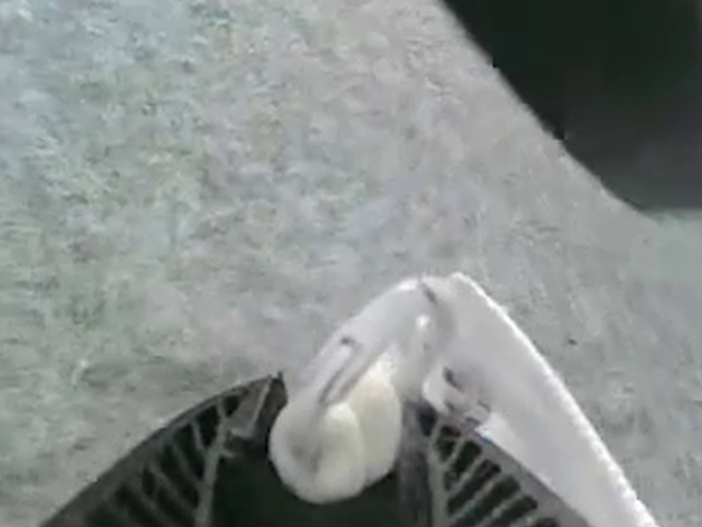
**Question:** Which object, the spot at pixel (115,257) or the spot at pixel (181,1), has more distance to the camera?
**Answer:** the spot at pixel (181,1)

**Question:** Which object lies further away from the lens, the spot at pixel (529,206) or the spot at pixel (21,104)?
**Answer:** the spot at pixel (529,206)

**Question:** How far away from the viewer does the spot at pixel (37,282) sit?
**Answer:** around 30.1 cm

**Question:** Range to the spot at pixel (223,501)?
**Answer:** around 11.0 cm

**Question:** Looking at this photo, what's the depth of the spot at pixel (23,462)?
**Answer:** around 27.3 cm

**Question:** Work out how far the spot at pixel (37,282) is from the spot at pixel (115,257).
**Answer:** around 2.6 cm

